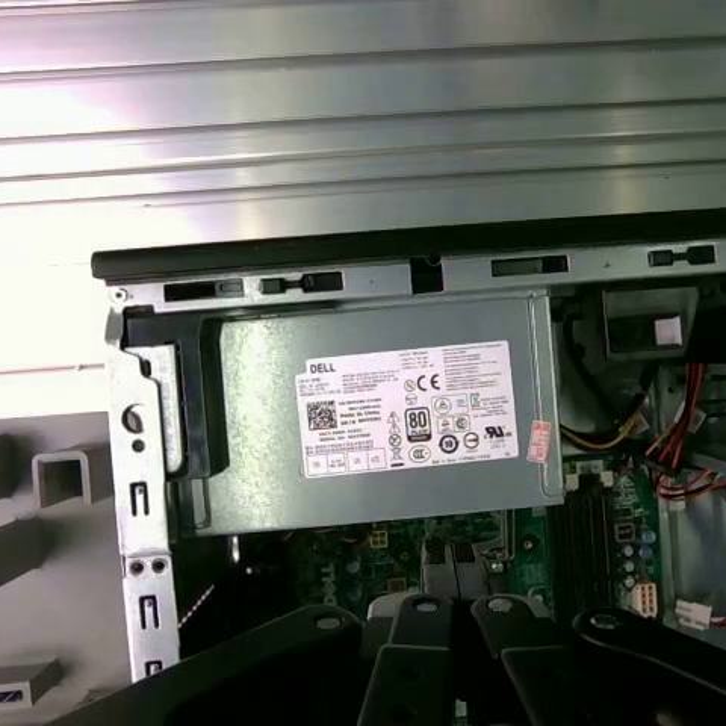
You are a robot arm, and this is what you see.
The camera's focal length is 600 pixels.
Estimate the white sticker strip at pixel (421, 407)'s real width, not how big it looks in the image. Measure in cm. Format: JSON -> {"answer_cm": 4.2}
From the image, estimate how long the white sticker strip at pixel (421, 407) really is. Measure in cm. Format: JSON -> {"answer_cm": 7.7}
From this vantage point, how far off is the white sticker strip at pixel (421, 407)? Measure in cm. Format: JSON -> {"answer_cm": 21.7}
